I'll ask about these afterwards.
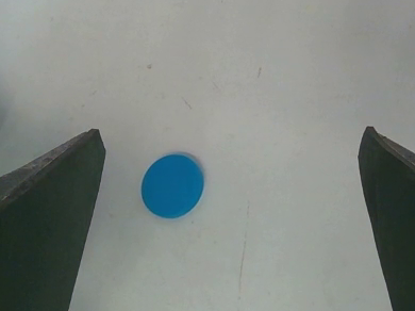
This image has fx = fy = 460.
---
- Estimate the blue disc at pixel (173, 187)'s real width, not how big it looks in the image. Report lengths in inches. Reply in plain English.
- About 2.1 in, judging by the image.
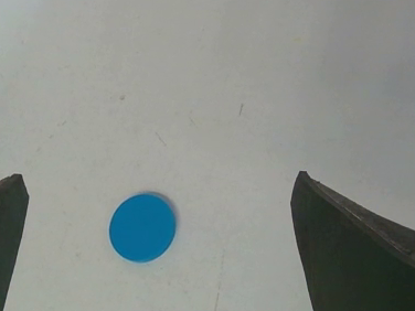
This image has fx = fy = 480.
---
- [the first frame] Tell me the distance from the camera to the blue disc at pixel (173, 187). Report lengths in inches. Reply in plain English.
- Depth: 14.1 in.
